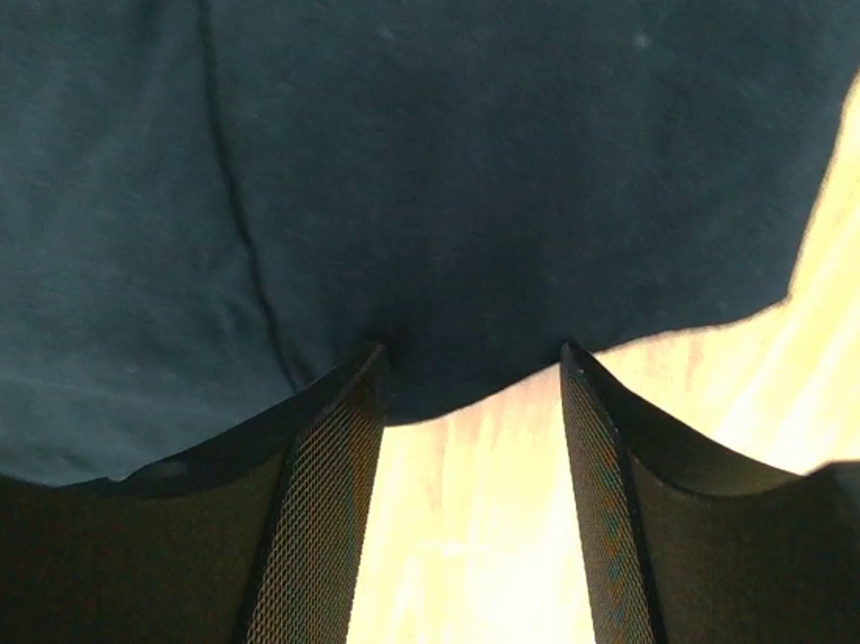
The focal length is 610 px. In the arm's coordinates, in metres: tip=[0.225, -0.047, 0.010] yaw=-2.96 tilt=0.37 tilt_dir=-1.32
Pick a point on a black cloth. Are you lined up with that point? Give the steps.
Black cloth: pixel (461, 130)
Spot straight below the gripper: (472, 344)
Error right in the picture ≈ 0.000 m
Error up in the picture ≈ 0.054 m
Picture right, in the arm's axes = (cos(yaw), sin(yaw)) = (cos(-2.96), sin(-2.96)) = (-0.984, -0.181)
Picture up, in the arm's axes = (-sin(yaw), cos(yaw)) = (0.181, -0.984)
Move = error right · picture right + error up · picture up = 0.000 · (-0.984, -0.181) + 0.054 · (0.181, -0.984) = (0.010, -0.053) m
New position = tip + move = (0.225, -0.047) + (0.010, -0.053) = (0.235, -0.100) m
Length of the move = √(0.010² + (-0.053)²) = 0.054 m
Lined up (within 0.02 m)? 0.054 ≥ 0.02, so no
